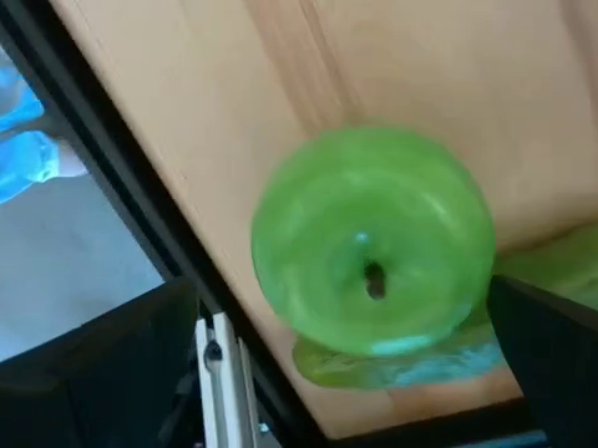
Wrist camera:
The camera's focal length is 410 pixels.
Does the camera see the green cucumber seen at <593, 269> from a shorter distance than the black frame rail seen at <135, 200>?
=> yep
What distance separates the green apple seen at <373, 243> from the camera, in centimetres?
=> approximately 12.3 cm
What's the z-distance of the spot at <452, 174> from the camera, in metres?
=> approximately 0.120 m
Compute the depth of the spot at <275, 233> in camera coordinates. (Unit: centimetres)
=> approximately 12.8 cm
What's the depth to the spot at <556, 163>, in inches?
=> approximately 6.0 in
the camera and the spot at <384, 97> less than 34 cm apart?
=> yep
